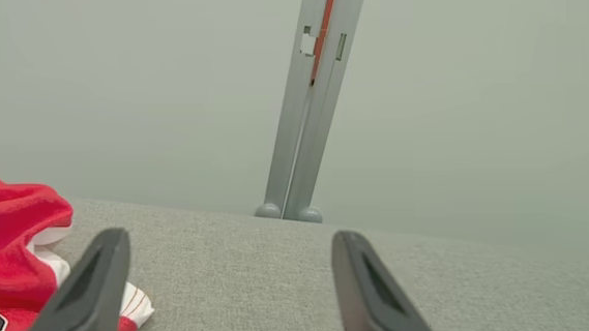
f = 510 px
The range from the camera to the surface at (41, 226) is 264 mm.
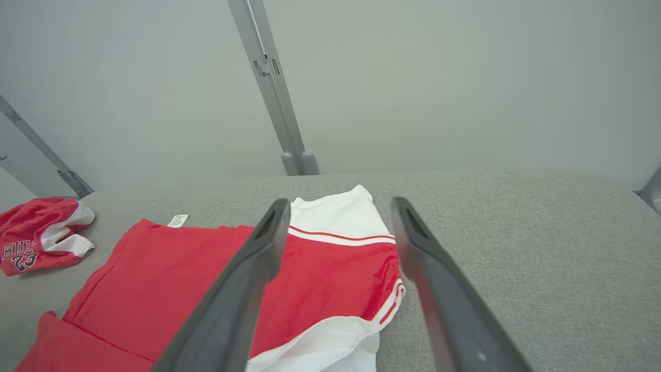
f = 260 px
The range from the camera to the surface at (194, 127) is 787 mm.
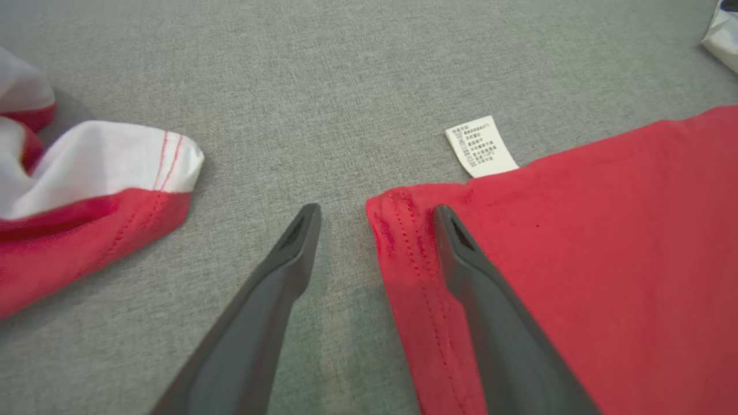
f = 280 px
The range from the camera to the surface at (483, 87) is 154 mm.
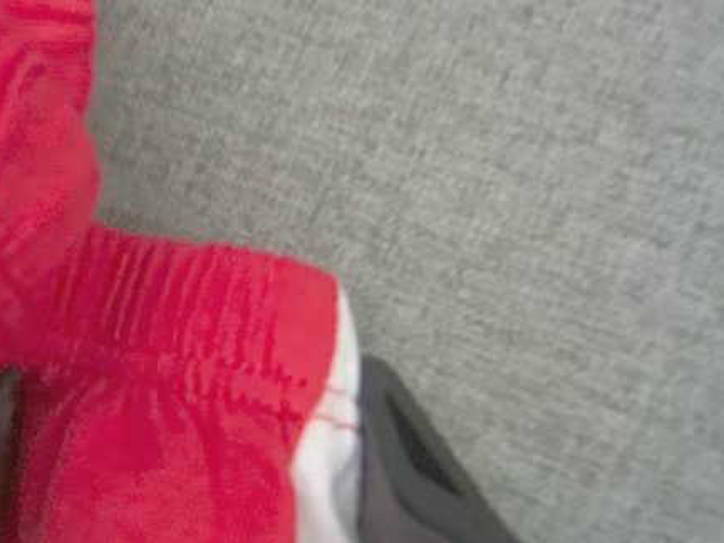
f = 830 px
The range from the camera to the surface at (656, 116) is 115 mm.
